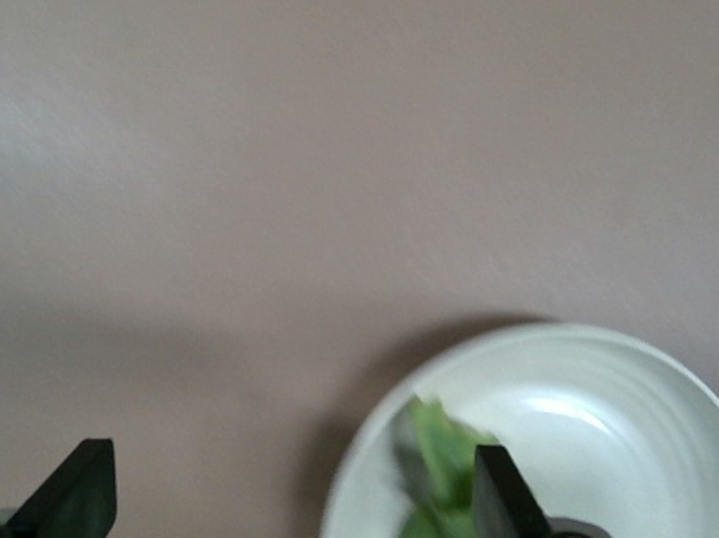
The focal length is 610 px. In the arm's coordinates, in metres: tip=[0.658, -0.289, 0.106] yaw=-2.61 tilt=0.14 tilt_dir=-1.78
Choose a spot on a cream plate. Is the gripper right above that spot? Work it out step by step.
Cream plate: pixel (623, 447)
Spot straight below the gripper: (287, 386)
Gap right in the picture ≈ 0.154 m
Gap up in the picture ≈ -0.032 m
Picture right, in the arm's axes = (cos(yaw), sin(yaw)) = (cos(-2.61), sin(-2.61)) = (-0.862, -0.507)
Picture up, in the arm's axes = (-sin(yaw), cos(yaw)) = (0.507, -0.862)
Move = gap right * picture right + gap up * picture up = 0.154 * (-0.862, -0.507) + (-0.032) * (0.507, -0.862) = (-0.149, -0.050) m
New position = tip + move = (0.658, -0.289) + (-0.149, -0.050) = (0.509, -0.339) m
Length of the move = sqrt((-0.149)^2 + (-0.050)^2) = 0.157 m
Lined up (within 0.02 m)? 0.157 >= 0.02, so no
